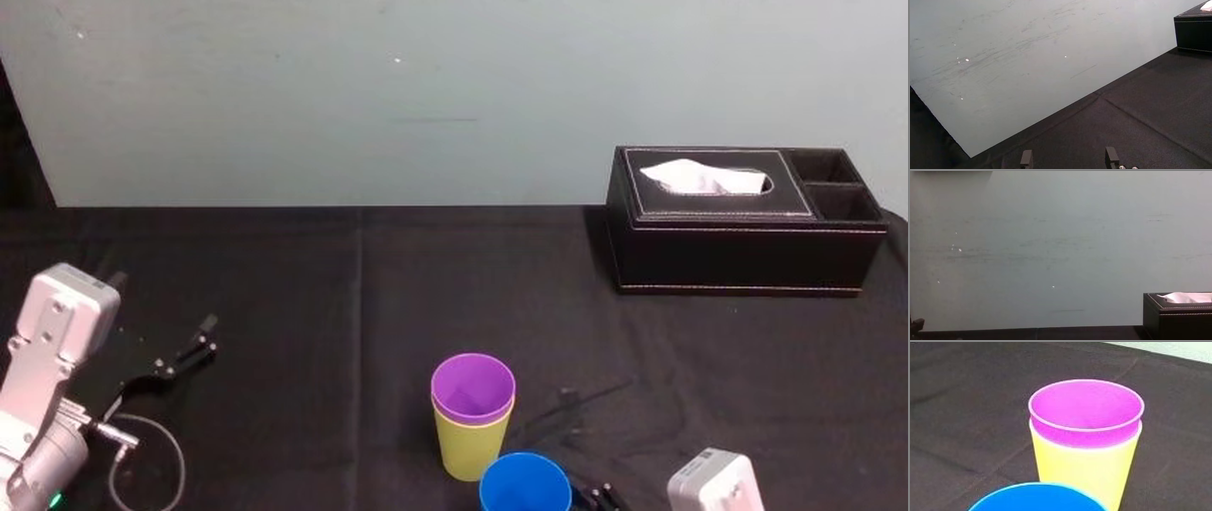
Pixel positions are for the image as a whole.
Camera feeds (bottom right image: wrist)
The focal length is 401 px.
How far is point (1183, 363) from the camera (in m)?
0.509
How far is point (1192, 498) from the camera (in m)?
0.294
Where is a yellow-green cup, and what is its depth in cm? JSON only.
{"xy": [1082, 474], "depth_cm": 21.5}
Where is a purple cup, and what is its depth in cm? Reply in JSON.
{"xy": [1084, 412], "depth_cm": 25.7}
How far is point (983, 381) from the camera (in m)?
0.486
